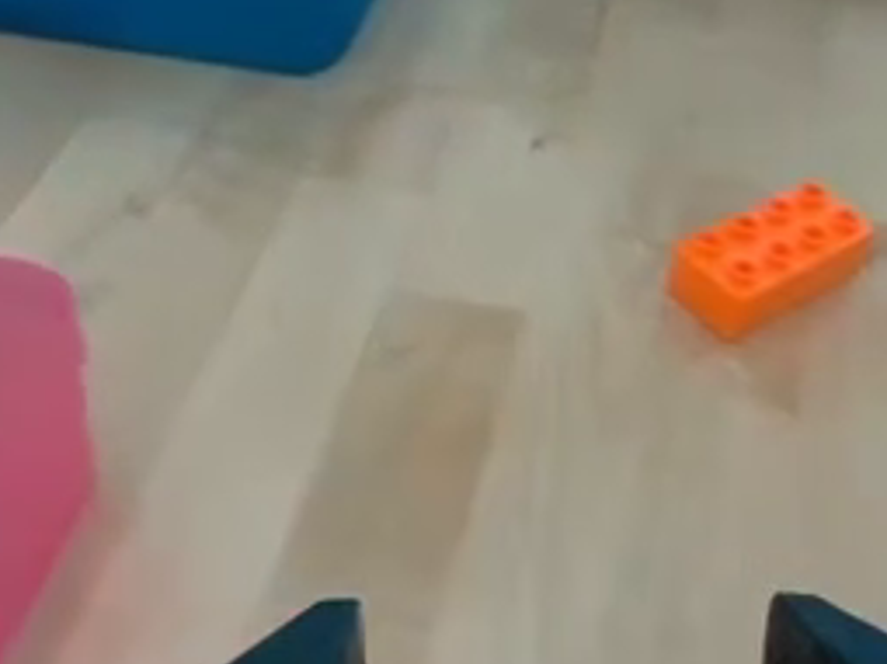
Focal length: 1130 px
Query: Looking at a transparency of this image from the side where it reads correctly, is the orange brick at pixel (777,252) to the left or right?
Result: right
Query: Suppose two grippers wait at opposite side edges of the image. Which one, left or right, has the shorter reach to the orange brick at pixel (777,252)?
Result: right
